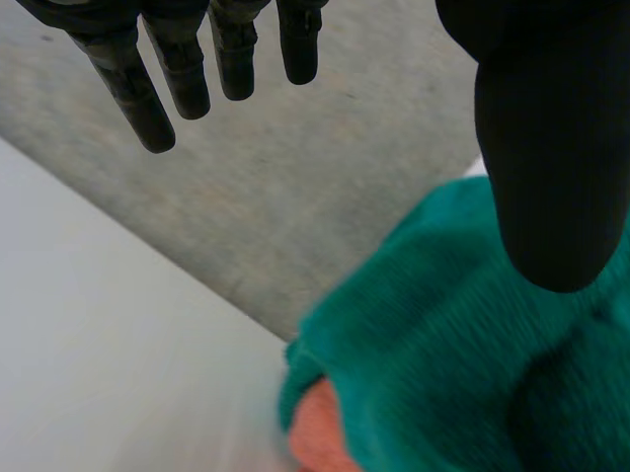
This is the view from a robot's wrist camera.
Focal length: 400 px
**Question:** Camera-to-spot at pixel (13,138) range?
**Answer:** 44.9 centimeters

**Question:** For this image, determine the depth of the spot at pixel (208,257).
**Answer:** 49.5 centimeters

**Question:** Given 80 centimeters, is the spot at pixel (472,85) nearer the camera than that?
**Answer:** yes

**Question:** How far from the spot at pixel (215,165) is the spot at pixel (472,85)?
**Answer:** 32.2 centimeters

**Question:** Work out how far the spot at pixel (416,21) is from the camera's viewpoint.
**Answer:** 45.7 centimeters

**Question:** In this photo, does the spot at pixel (391,17) lie less than 80 centimeters from the point the shot was taken from?
**Answer:** yes

**Question:** Work out how far the spot at pixel (416,21) is from the spot at pixel (74,55).
**Answer:** 38.8 centimeters

